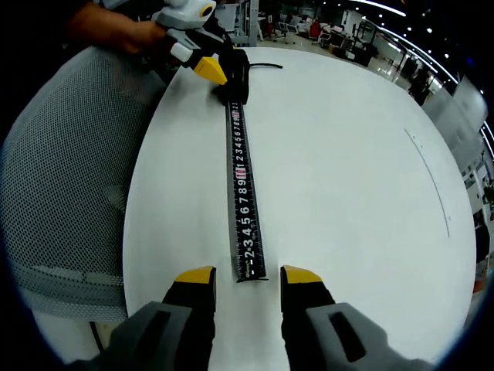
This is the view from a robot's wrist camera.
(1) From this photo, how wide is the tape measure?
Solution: about 25 millimetres
